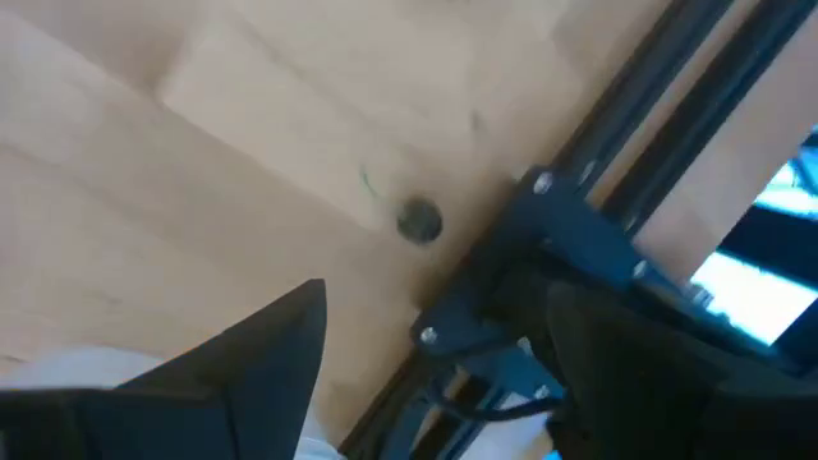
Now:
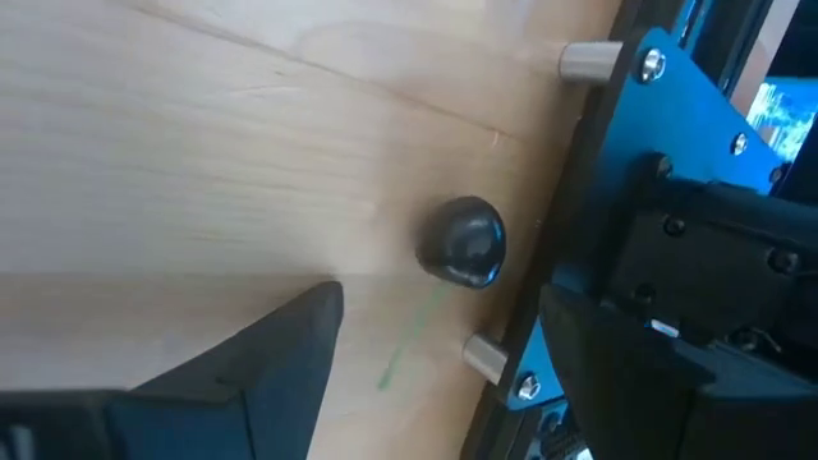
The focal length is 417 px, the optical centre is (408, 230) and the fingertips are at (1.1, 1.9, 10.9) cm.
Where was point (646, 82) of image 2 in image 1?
[536, 193]
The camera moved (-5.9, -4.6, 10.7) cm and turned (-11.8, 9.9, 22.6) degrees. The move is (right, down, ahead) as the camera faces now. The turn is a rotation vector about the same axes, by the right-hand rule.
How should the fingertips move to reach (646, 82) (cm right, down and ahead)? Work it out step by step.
In image 1: (536, 193)
Lens distortion: small
Corrected for the turn = (536, 193) rotated by (11.8, -9.9, -22.6) degrees = (425, 74)
Shift in x = 425 - 646 = -221 px
Pixels from centre = 425 - 408 = 17 px
Depth = (focal length * move right - pixels from centre * move ahead) / shift = (417 * (-5.9) - 17 * 10.7) / (-221) = (-2460.3 - 181.9) / (-221) = -2642.2 / (-221) = 12.0 cm
Right of the camera = (x - centre x) * depth / focal length = (646 - 408) * 12.0 / 417 = 6.8 cm
Down from the camera = (y - centre y) * depth / focal length = (82 - 230) * 12.0 / 417 = -4.3 cm
Offset = (right, down, depth) - fingertips = (6.8, -4.3, 12.0) - (1.1, 1.9, 10.9) = (5.7, -6.2, 1.1) cm
If I closed now, would that point be between the fingertips? no
